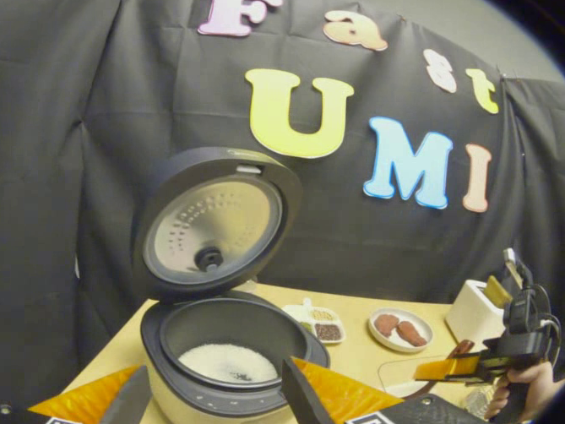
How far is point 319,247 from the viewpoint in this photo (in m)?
0.916

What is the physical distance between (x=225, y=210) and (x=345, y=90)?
2.350 ft

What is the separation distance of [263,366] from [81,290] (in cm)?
79.7

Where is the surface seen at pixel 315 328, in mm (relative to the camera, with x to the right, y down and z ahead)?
(101, 337, 645)

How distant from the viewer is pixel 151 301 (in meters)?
0.634

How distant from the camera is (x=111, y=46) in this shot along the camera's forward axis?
64.6 cm

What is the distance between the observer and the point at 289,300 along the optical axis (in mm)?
802

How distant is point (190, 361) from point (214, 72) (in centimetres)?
90.3

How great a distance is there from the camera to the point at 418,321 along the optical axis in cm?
73.0

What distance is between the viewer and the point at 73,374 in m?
0.588

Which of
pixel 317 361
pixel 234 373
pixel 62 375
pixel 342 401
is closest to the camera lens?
pixel 342 401

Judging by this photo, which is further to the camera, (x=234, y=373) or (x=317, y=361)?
(x=234, y=373)

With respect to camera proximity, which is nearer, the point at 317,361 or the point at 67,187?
the point at 317,361

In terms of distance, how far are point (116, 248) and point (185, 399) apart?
0.749 m

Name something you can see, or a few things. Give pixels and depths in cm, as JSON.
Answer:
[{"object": "rice cooker", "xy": [227, 383], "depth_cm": 24.6}]

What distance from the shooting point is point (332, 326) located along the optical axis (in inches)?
26.23

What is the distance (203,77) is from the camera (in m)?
0.756

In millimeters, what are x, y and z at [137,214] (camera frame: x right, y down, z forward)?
(-170, 1, 285)
